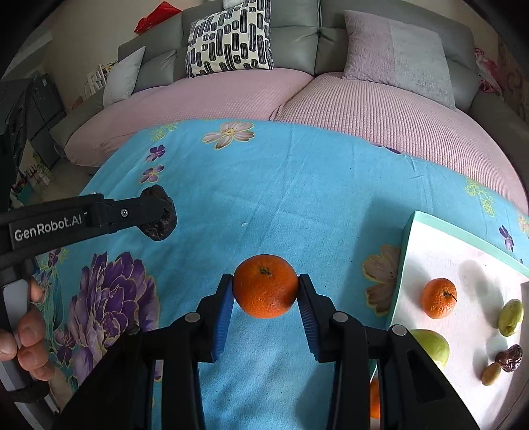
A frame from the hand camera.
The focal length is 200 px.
[INFO] sensor-to-blue flowered cloth distance: 21.0 cm
[INFO] the orange at (265,281) depth estimate: 10.1 cm
[INFO] dist the blue flowered cloth at (326,200) to the orange at (265,281): 13.9 cm
[INFO] width of the orange at (265,281) in scene: 3.5 cm
